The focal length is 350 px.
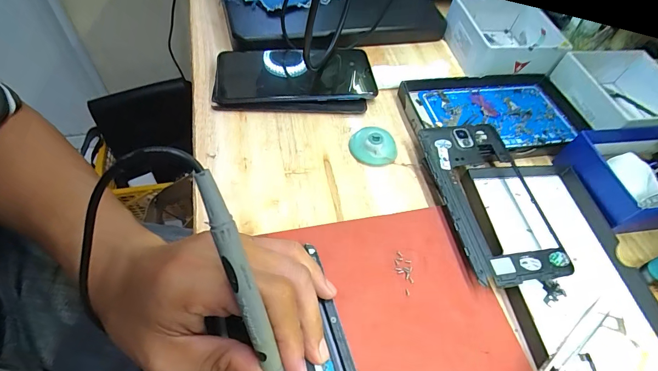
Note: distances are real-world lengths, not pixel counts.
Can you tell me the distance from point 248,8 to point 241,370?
41.0 cm

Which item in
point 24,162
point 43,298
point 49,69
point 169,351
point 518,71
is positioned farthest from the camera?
point 49,69

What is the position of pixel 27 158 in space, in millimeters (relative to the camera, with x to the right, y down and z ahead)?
(-224, -20, 261)

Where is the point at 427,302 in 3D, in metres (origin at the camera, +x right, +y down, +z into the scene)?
(0.067, 0.079, 0.239)

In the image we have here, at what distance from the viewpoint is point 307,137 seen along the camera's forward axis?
0.323 metres

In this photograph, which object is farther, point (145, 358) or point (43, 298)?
point (43, 298)

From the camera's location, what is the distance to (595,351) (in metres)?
0.238

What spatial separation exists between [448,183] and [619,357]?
0.529 ft

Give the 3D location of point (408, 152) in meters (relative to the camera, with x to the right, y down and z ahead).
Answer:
(0.073, -0.031, 0.325)

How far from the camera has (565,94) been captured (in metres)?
0.370

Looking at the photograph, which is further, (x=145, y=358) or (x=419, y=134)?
(x=419, y=134)

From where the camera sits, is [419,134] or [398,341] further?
[419,134]

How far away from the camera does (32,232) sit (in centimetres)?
24.2

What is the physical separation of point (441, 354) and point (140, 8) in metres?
0.909

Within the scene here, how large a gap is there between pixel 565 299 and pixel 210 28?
44.6 cm

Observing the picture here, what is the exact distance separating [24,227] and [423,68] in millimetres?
382

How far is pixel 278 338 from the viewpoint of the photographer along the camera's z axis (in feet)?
0.526

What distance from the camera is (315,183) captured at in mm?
300

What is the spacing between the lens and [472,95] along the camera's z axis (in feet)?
1.219

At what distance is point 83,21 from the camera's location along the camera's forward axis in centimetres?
90.0

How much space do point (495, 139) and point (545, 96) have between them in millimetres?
130

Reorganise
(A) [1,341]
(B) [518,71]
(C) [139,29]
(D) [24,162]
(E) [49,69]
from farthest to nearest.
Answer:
(E) [49,69]
(C) [139,29]
(B) [518,71]
(A) [1,341]
(D) [24,162]

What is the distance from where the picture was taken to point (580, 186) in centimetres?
30.6
